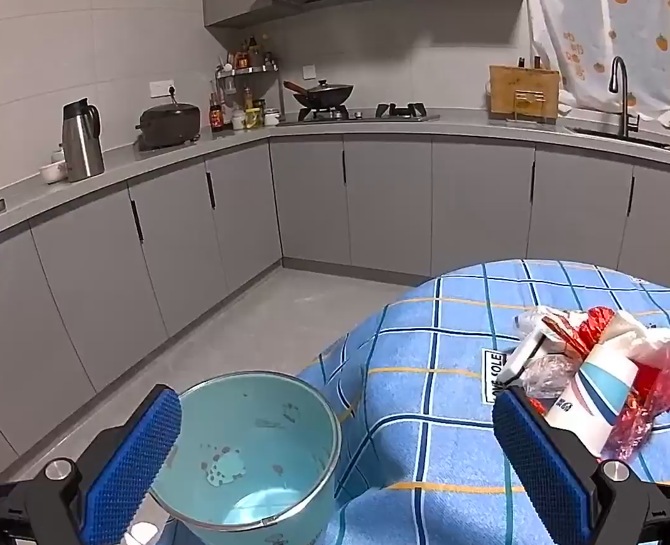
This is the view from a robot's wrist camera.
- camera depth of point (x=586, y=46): 1.476 meters
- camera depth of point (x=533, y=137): 1.299 meters
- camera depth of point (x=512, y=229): 1.510 meters
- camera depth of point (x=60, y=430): 1.015 meters
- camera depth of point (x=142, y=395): 1.273 meters
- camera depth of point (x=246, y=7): 1.786 meters
